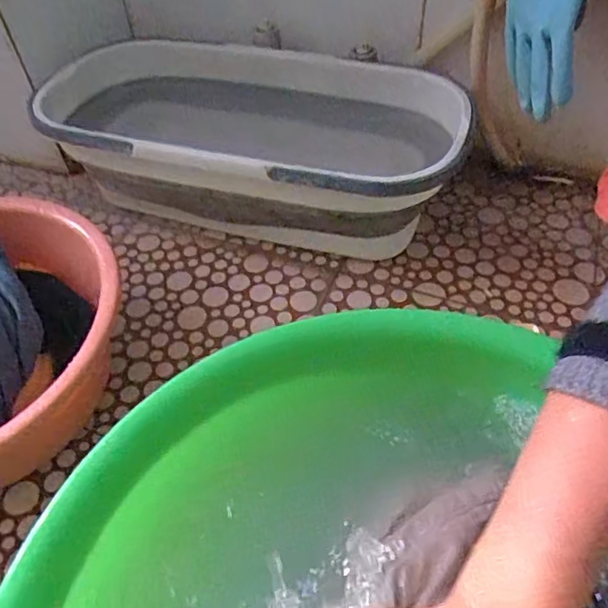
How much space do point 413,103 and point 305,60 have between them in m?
0.164

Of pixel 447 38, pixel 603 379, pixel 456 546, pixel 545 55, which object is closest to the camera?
pixel 603 379

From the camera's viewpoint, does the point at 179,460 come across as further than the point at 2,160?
No

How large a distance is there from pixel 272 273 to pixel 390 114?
0.903 ft

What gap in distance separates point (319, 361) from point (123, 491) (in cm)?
17.1

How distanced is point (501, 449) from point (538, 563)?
185mm

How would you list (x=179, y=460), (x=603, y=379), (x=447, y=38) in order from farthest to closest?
1. (x=447, y=38)
2. (x=179, y=460)
3. (x=603, y=379)

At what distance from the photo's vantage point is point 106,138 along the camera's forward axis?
63.8 cm

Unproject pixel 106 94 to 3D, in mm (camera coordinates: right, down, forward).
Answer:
(-293, -311, 822)

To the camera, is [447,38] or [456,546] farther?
[447,38]

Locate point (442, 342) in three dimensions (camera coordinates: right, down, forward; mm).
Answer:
(112, 31, 448)

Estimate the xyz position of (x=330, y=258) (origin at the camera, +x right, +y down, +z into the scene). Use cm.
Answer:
(3.6, -6.0, 73.7)

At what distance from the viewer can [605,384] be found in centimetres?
27.0

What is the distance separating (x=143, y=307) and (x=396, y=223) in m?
0.330

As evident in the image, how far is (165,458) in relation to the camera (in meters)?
0.401

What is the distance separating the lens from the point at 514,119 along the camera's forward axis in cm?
78.6

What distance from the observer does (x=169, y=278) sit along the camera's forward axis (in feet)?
2.377

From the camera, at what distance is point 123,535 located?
0.371m

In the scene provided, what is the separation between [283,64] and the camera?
0.776 metres

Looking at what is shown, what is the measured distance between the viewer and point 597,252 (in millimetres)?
721

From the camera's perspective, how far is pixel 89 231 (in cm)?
59.7

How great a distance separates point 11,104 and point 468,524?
35.49 inches
